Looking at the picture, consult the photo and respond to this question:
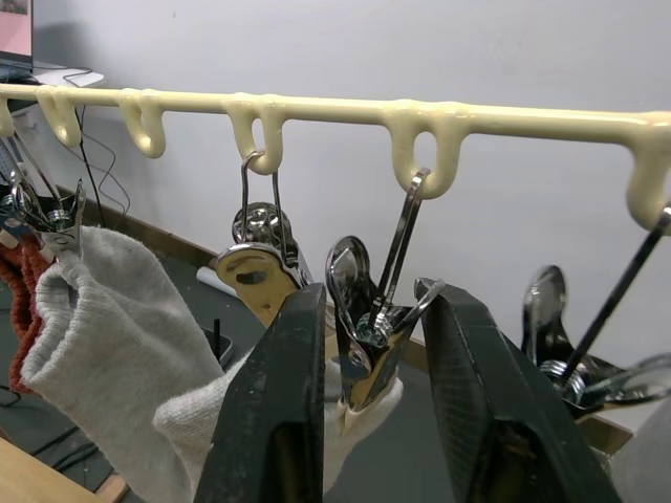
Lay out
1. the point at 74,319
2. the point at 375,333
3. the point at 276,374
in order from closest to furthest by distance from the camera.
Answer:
the point at 276,374 → the point at 375,333 → the point at 74,319

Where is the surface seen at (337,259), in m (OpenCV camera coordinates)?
(0.000, 0.002, 0.098)

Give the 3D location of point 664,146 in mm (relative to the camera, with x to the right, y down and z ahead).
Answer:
(68, -21, 83)

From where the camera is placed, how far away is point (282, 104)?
121 mm

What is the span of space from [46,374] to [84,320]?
0.86 inches

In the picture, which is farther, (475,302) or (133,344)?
(133,344)

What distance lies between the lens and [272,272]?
13.8 cm

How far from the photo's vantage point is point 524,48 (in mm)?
655

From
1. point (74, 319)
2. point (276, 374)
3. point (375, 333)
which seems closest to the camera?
point (276, 374)

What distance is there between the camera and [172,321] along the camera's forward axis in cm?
20.9

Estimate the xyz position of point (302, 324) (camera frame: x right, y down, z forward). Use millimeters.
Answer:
(-6, 14, 77)

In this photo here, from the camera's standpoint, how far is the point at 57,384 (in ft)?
0.48

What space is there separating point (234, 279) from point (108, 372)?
0.08 m

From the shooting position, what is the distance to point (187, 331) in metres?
0.22

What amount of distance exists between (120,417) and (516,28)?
0.75 meters

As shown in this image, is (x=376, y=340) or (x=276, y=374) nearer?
(x=276, y=374)

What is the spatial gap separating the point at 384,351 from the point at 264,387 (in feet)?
0.12

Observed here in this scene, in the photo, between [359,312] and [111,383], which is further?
[111,383]

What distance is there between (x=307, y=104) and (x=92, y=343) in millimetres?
124

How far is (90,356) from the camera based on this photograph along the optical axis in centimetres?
15.8

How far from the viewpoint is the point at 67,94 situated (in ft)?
0.54

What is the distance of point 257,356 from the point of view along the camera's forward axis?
0.07m

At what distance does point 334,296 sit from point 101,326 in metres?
0.12
